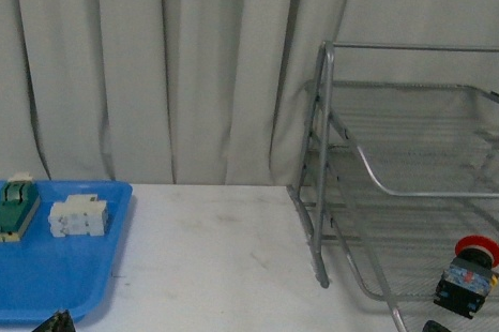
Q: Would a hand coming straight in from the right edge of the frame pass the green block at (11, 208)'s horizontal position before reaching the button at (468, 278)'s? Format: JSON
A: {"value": "no"}
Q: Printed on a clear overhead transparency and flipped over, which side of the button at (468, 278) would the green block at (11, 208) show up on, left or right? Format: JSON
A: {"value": "right"}
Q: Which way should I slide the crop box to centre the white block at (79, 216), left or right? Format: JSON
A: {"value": "left"}
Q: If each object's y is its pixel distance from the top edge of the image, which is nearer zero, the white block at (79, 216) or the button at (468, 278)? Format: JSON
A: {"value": "the white block"}
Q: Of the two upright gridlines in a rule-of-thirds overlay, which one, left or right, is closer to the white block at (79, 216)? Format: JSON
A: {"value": "left"}
